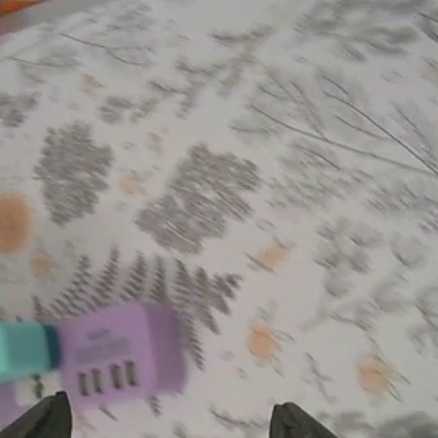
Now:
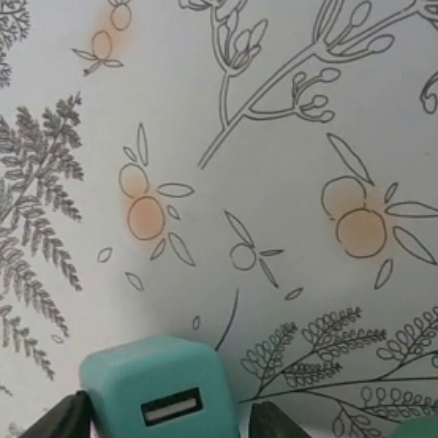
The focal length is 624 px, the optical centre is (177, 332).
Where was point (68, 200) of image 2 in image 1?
[213, 321]
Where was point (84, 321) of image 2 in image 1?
[199, 388]
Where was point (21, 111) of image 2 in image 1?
[199, 269]
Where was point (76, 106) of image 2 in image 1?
[238, 280]
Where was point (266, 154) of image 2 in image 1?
[337, 335]
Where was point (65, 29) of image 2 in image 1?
[246, 244]
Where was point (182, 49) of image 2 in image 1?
[309, 278]
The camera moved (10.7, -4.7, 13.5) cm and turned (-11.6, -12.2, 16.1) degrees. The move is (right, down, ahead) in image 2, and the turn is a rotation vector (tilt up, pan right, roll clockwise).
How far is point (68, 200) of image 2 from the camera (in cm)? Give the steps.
Same point in image 1: (213, 321)
Lens distortion: small
With the camera's turn undone = (213, 321) rotated by (11.6, 12.2, -16.1) degrees = (328, 161)
Shift in x = 328 − 68 = 260 px
Pixels from centre = 328 − 177 = 151 px
Depth = (focal length × move right − pixels from centre × move ahead) ÷ shift = (624 × 10.7 − 151 × 13.5) ÷ 260 = (6676.8 − 2038.5) ÷ 260 = 4638.3 ÷ 260 = 17.8 cm
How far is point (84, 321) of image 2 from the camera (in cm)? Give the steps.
Same point in image 1: (199, 388)
Lens distortion: small
With the camera's turn undone = (199, 388) rotated by (11.6, 12.2, -16.1) degrees = (331, 234)
Shift in x = 331 − 84 = 247 px
Pixels from centre = 331 − 177 = 154 px
Depth = (focal length × move right − pixels from centre × move ahead) ÷ shift = (624 × 10.7 − 154 × 13.5) ÷ 247 = (6676.8 − 2079) ÷ 247 = 4597.8 ÷ 247 = 18.6 cm
